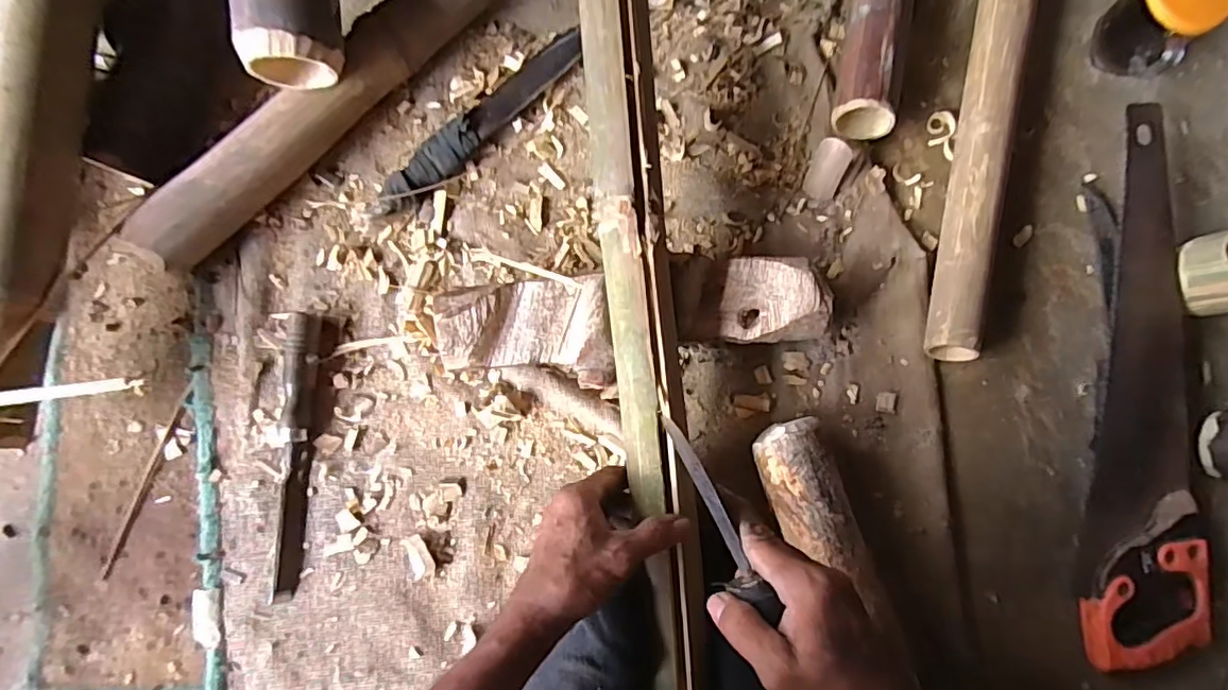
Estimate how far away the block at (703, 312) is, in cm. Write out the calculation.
Edge pixels: (438, 352), (830, 295)
True size: about 34.1 cm
Size in pixels = sqrt((830 - 438)^2 + (352 - 295)^2) = 396 px
Focal length: about 600 px
Depth = focal length * true size / size in pixels = 600 * 34.1 / 396 = 51.7 cm
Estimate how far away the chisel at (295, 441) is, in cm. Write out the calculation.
Edge pixels: (304, 311), (284, 600)
True size: about 24.8 cm
Size in pixels = sqrt((304 - 284)^2 + (600 - 311)^2) = 290 px
Depth = focal length * true size / size in pixels = 600 * 24.8 / 290 = 51.3 cm
